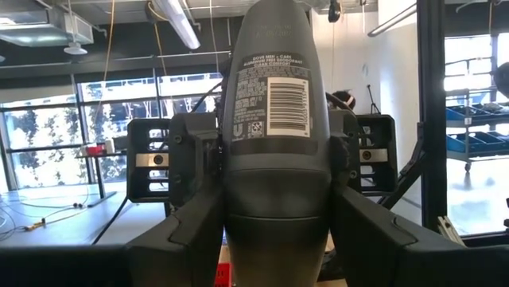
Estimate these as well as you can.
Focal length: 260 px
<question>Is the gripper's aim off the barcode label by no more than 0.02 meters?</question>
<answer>no</answer>
